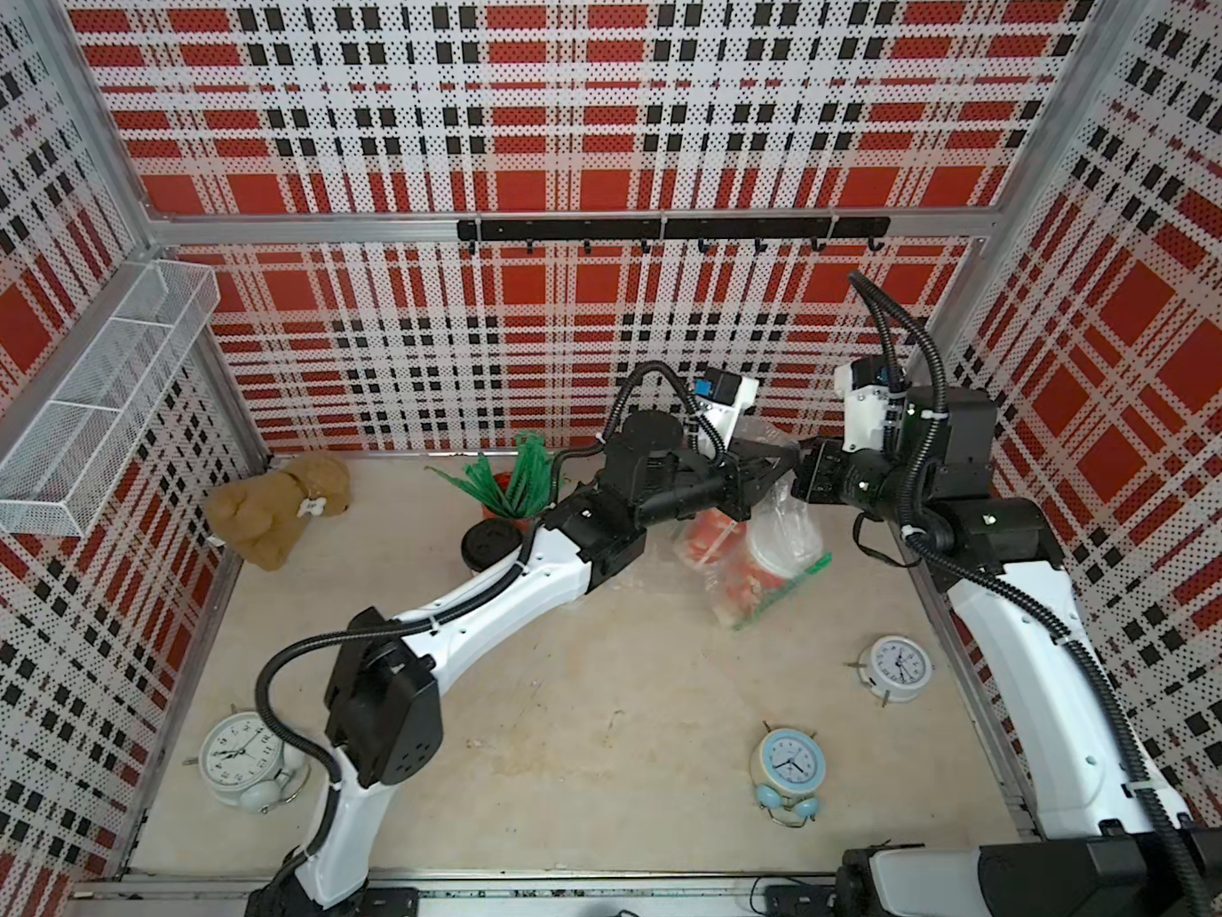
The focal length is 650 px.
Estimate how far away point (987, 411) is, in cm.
50.6
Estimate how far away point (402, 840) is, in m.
0.820
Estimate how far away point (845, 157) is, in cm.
86.1
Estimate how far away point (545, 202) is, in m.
0.902
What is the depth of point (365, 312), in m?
1.044
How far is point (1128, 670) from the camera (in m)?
0.741
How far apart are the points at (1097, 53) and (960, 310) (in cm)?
32.6
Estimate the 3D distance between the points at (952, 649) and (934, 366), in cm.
70.6
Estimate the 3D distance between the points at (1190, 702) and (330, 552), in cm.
110.8
